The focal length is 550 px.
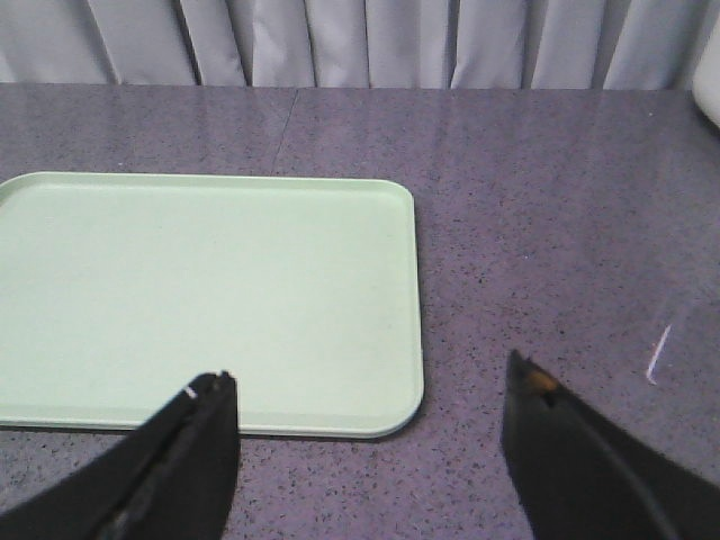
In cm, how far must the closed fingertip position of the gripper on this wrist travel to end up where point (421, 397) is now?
21.8

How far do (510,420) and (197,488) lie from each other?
0.06 meters

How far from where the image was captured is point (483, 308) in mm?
398

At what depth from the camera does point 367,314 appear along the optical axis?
0.39 m

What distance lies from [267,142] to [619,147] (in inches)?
14.44

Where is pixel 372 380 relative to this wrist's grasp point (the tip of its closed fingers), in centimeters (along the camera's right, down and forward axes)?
(0.7, 4.6, 23.1)

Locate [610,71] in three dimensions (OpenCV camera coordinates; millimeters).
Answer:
(306, -224, 674)

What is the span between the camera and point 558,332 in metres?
0.38

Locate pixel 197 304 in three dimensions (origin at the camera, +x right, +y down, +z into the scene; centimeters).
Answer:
(-11.5, 3.4, 40.0)

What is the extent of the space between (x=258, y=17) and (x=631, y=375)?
0.55 m

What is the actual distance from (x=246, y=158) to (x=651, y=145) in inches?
16.41

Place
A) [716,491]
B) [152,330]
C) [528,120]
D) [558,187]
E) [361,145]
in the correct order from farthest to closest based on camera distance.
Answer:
1. [528,120]
2. [361,145]
3. [558,187]
4. [152,330]
5. [716,491]

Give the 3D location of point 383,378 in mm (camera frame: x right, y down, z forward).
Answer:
(17, 77, 348)

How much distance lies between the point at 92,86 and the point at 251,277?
44.6cm

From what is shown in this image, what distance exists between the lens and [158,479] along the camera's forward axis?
7.7 centimetres

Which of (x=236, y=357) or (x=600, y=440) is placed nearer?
(x=600, y=440)

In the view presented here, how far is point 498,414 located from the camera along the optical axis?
330 millimetres

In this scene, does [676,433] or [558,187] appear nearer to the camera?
[676,433]

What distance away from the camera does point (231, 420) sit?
110mm

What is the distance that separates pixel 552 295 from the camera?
1.340 feet

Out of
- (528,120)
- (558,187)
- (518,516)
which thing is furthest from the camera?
(528,120)

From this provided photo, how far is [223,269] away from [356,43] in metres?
0.37

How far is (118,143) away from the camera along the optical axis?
1.941 feet

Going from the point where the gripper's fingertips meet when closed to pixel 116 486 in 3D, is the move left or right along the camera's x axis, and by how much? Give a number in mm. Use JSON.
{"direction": "left", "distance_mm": 34}

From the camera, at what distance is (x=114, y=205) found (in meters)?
0.50

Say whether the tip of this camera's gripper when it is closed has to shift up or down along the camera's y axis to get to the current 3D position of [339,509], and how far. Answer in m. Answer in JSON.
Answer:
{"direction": "down", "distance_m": 0.099}
